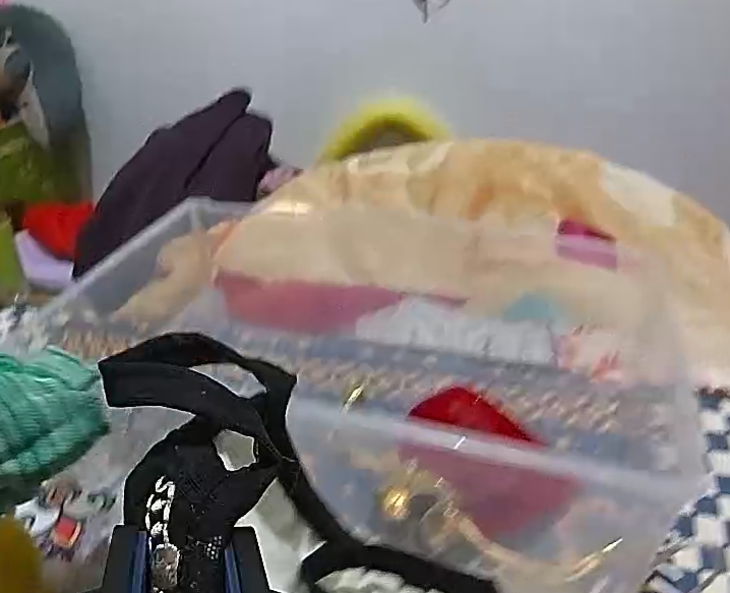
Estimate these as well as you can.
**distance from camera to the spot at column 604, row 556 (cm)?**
17.3 cm.

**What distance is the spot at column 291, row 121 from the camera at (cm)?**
164.7 cm.

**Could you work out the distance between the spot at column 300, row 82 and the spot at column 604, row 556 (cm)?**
157.2 cm.

